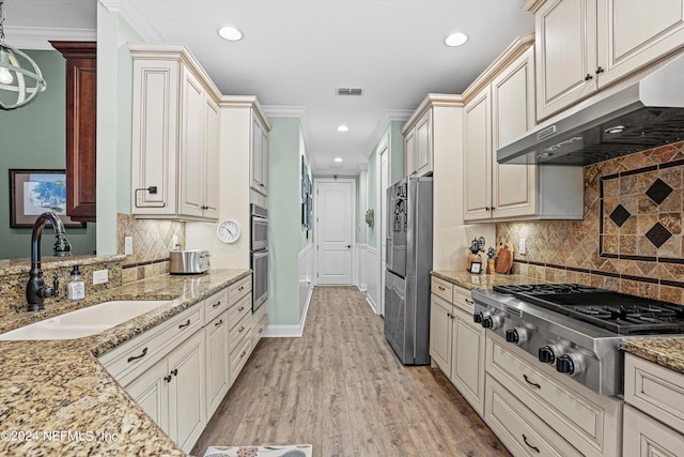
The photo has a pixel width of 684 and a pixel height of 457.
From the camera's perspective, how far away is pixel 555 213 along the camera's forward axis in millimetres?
2084

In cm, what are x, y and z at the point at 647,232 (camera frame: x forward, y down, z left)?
(169, 2, -150)

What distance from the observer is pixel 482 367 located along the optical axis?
2125 mm

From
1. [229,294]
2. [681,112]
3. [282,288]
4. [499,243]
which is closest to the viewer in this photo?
[681,112]

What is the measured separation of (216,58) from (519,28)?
7.87 ft

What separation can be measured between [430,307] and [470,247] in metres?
0.65

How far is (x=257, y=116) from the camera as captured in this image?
3459 mm

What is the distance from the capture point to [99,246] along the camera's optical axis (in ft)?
6.97

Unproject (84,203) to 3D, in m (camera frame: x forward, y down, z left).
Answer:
(2.19, -0.16, 1.63)

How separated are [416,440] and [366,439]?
0.97 ft

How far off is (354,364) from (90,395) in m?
2.71

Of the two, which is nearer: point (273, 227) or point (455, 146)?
point (455, 146)

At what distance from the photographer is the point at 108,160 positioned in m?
2.13

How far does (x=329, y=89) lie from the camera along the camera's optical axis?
350 cm

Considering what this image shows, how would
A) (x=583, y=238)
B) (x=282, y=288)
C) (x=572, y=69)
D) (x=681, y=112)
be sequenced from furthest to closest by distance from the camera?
(x=282, y=288), (x=583, y=238), (x=572, y=69), (x=681, y=112)

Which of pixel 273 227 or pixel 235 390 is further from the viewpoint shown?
pixel 273 227

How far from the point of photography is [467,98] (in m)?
3.05

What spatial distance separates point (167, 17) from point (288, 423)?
9.32ft

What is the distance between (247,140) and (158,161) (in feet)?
3.58

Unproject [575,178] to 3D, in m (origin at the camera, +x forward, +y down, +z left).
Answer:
(2.12, -0.31, -1.44)

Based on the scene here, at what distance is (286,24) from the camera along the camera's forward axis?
95.6 inches

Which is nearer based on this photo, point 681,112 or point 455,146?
point 681,112

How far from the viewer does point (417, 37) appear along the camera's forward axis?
259 cm
